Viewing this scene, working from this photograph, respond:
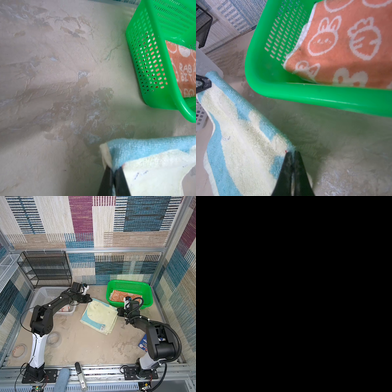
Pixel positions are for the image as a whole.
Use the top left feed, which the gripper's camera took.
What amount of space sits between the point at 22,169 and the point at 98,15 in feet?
0.893

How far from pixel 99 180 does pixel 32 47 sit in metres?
0.208

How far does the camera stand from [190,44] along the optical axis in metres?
0.363

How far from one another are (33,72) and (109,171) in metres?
0.153

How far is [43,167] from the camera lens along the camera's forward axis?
15.0 cm

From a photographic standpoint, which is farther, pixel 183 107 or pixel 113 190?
pixel 183 107

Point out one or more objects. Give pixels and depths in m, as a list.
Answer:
- towel [159,161]: 0.130 m

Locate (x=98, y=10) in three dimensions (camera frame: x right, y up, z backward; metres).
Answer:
(0.002, 0.178, -0.235)

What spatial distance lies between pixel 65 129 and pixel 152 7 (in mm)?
209

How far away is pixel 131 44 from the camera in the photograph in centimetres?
23.2

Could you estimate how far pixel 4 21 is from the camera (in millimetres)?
165

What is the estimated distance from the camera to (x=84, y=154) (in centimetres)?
17.1

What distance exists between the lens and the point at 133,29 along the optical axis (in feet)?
0.708

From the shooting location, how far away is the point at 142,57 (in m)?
0.205

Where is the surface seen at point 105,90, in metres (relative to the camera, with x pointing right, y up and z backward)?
(0.015, 0.014, -0.205)

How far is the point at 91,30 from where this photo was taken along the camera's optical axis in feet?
0.715

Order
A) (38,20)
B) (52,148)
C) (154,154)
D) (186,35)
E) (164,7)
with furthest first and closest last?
1. (186,35)
2. (164,7)
3. (38,20)
4. (52,148)
5. (154,154)

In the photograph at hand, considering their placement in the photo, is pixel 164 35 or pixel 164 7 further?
pixel 164 35
